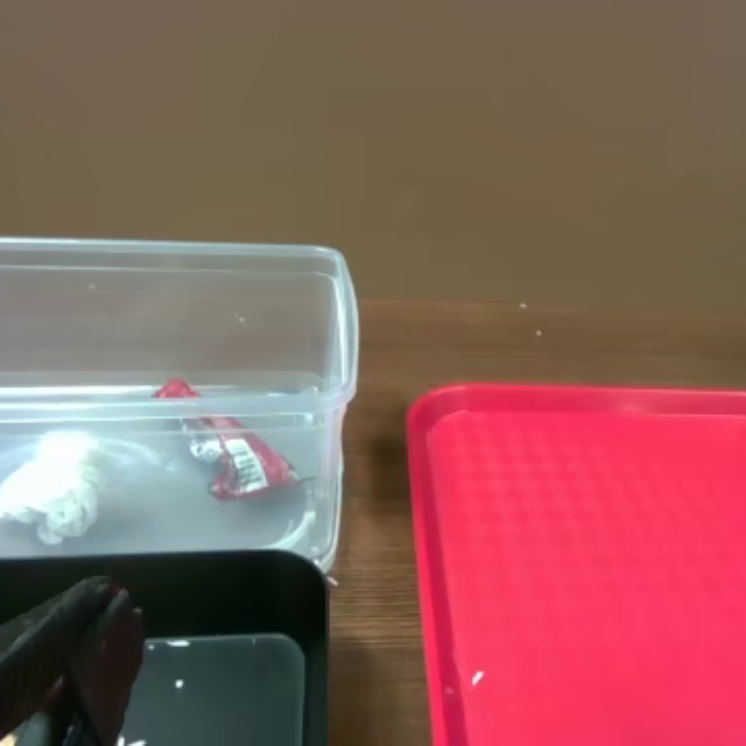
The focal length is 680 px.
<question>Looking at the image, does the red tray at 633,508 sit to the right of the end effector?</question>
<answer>yes</answer>
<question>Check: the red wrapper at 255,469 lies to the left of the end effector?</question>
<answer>yes</answer>
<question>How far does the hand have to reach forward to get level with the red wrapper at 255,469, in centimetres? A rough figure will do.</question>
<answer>About 18 cm.</answer>
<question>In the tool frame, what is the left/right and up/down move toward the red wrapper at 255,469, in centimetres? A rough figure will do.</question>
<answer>The gripper should go 9 cm left and 10 cm down.</answer>
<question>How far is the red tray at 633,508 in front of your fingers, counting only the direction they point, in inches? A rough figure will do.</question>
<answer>Looks like 9 in.</answer>
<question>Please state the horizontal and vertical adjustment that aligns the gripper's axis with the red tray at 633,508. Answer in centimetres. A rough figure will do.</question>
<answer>In the end effector's frame, pointing the fingers straight at the red tray at 633,508 calls for a shift of 10 cm right and 16 cm down.</answer>
